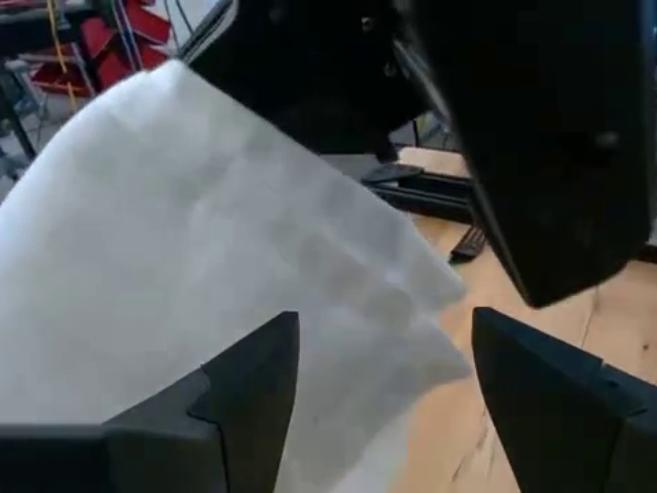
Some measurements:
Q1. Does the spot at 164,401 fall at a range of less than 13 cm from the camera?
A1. Yes

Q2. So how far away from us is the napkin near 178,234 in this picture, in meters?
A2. 0.11 m

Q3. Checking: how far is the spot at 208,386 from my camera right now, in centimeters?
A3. 7 cm

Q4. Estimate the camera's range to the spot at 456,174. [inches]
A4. 22 in

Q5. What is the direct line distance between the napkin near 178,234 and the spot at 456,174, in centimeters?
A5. 50 cm

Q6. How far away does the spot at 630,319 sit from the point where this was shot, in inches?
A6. 13 in

